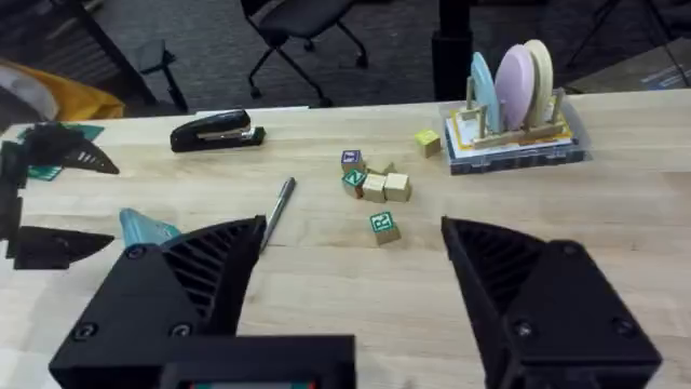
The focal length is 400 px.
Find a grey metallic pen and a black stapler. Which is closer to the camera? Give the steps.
Grey metallic pen: pixel (288, 185), depth ≈ 64.0 cm
Black stapler: pixel (221, 131), depth ≈ 73.0 cm
Compare the depths: 64.0 < 73.0
Closer: grey metallic pen
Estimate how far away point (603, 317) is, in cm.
11.0
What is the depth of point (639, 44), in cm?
209.3
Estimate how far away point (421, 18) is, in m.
2.676
